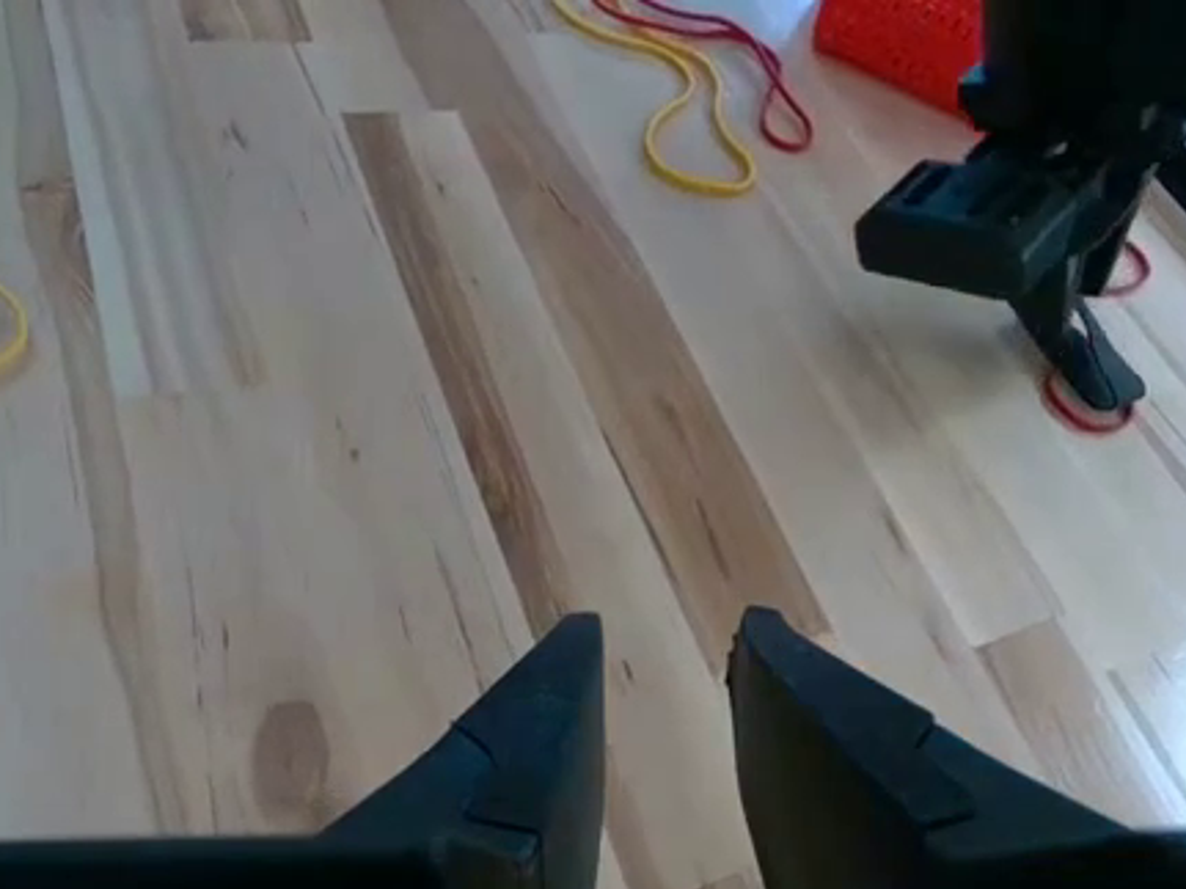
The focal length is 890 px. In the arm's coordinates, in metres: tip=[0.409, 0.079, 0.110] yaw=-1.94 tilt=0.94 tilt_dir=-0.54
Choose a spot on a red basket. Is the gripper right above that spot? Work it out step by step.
Red basket: pixel (912, 39)
Where the gripper would land: (519, 840)
Gap right in the image: about 0.161 m
Gap up in the image: about 0.356 m
Image right, in the arm's axes = (cos(yaw), sin(yaw)) = (cos(-1.94), sin(-1.94)) = (-0.361, -0.933)
Image up, in the arm's axes = (-sin(yaw), cos(yaw)) = (0.933, -0.361)
Move = gap right * image right + gap up * image up = 0.161 * (-0.361, -0.933) + 0.356 * (0.933, -0.361) = (0.274, -0.279) m
Target = tip + move = (0.409, 0.079) + (0.274, -0.279) = (0.683, -0.200) m
Length of the move = sqrt(0.274^2 + (-0.279)^2) = 0.391 m
Lined up (within 0.02 m)? 0.391 >= 0.02, so no
